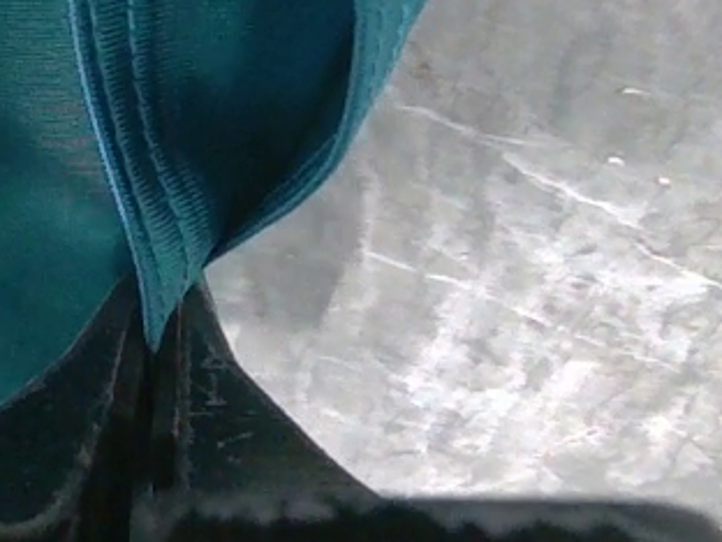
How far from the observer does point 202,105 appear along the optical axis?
129 millimetres

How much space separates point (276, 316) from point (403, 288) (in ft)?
0.083

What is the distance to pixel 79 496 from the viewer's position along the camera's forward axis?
2.76 inches

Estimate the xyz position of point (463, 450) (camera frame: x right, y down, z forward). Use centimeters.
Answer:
(2.1, 3.8, 22.6)

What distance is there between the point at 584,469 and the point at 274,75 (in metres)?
0.136

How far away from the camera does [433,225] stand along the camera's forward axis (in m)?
0.173

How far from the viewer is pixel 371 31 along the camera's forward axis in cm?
11.1

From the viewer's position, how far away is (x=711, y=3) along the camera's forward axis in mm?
139

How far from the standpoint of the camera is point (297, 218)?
0.566ft

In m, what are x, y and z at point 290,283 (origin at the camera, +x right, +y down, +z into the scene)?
(-0.014, 0.002, 0.186)

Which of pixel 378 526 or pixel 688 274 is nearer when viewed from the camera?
pixel 378 526

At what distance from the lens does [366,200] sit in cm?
16.9

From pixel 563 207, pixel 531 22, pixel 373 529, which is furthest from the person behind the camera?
pixel 563 207

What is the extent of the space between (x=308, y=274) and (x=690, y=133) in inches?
2.67

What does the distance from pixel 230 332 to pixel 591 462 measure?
85 mm

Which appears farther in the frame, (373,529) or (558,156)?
(558,156)

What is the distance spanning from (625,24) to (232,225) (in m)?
0.061

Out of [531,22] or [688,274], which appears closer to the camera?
[531,22]

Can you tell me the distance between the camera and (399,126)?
0.156m

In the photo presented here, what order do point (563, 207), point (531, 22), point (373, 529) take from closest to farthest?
point (373, 529) < point (531, 22) < point (563, 207)

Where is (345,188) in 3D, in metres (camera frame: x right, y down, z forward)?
(-0.003, -0.014, 0.167)

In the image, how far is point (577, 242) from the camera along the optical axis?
17.6 centimetres

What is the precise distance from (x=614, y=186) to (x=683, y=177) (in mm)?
10
